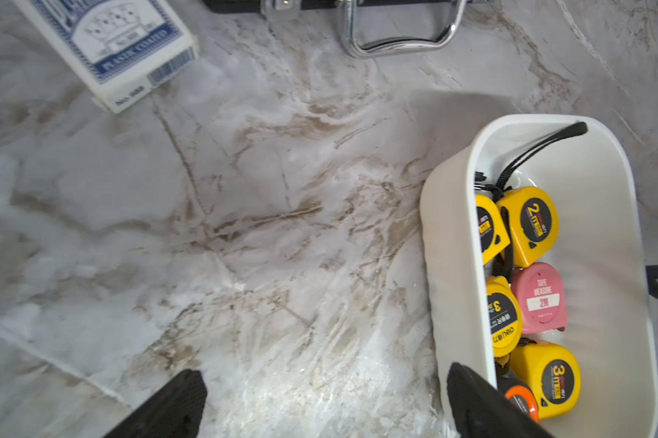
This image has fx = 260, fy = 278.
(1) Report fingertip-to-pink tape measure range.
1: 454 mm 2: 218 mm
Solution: 2
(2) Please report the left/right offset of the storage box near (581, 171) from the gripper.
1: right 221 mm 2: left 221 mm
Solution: 1
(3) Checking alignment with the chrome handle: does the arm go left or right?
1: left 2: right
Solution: 2
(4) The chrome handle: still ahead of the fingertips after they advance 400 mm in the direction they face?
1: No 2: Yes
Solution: 1
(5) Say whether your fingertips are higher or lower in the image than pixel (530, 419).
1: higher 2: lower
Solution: 1
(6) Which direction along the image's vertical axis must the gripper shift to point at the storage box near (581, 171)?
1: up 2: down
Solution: 1
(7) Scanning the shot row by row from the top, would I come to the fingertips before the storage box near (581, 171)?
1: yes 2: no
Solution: 2
